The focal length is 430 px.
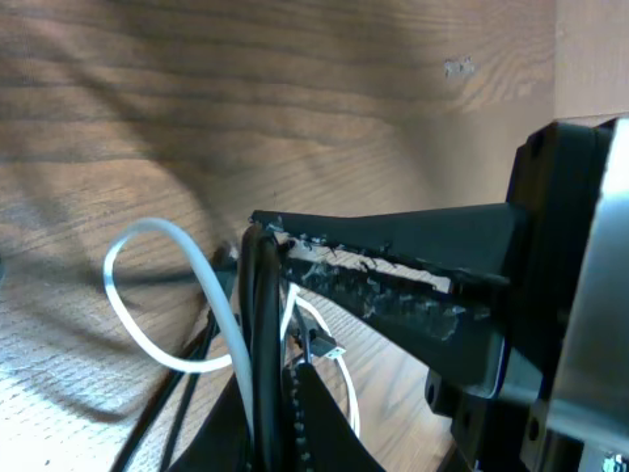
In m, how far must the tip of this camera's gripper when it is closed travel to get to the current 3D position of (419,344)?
0.042

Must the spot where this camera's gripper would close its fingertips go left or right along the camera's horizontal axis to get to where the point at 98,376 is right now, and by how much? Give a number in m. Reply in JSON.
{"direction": "left", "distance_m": 0.076}

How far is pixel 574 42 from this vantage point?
2.592 feet

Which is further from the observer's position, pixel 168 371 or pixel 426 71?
pixel 426 71

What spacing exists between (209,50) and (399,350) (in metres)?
0.291

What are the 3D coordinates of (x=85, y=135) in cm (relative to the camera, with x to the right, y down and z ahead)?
(-8.5, -3.7, 15.1)

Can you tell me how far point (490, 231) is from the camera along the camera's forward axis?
11.0cm

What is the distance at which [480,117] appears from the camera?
0.510 metres

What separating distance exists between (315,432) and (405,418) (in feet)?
1.237

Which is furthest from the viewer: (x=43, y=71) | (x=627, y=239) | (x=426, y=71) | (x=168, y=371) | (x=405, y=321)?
(x=426, y=71)

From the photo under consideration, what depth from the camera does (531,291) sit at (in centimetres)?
10.5

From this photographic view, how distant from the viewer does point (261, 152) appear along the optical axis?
226mm

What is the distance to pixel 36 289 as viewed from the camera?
141 mm

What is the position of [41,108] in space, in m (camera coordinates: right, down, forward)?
(-0.094, -0.044, 0.138)

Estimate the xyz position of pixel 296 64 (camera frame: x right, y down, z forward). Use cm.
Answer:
(-1.1, -9.9, 24.5)

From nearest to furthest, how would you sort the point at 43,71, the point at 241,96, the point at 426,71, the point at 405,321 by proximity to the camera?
the point at 405,321 → the point at 43,71 → the point at 241,96 → the point at 426,71

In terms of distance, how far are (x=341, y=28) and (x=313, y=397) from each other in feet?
0.855

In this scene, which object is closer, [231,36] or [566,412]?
[566,412]

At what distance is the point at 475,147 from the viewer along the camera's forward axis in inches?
19.87

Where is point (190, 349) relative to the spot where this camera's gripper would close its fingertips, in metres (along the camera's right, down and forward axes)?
(-0.049, 0.020, 0.103)

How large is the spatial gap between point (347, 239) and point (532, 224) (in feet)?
0.152

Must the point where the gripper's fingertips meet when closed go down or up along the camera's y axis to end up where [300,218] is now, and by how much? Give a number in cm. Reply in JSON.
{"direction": "up", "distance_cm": 3.9}

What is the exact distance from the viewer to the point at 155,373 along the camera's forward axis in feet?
0.598

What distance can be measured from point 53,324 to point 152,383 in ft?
0.177

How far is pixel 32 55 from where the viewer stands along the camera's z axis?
13.5 centimetres

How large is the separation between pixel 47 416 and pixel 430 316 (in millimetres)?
139

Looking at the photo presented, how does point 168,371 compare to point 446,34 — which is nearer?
point 168,371
